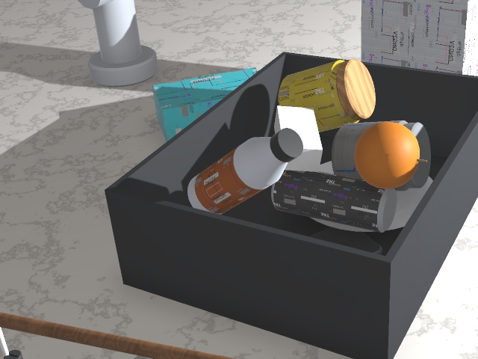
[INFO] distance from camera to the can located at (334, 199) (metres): 0.802
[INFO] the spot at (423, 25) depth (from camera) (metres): 1.043
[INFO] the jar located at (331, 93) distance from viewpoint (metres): 0.881
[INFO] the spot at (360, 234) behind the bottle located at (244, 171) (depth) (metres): 0.114
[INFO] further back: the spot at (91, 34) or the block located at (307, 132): spot at (91, 34)
